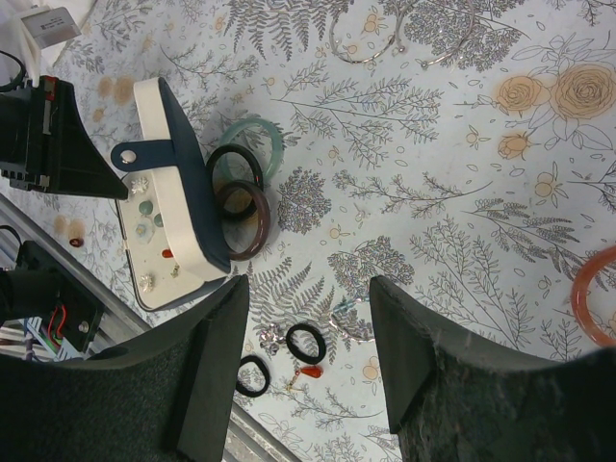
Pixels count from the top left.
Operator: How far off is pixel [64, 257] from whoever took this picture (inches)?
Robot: 20.3 in, roughly.
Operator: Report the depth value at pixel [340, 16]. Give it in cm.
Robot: About 34.8 cm.
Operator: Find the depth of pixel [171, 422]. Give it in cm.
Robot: Close to 7.0 cm.
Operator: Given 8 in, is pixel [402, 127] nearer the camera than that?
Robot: no
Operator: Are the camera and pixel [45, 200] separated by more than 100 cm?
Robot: no
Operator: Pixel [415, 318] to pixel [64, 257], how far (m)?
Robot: They're about 0.556 m apart.
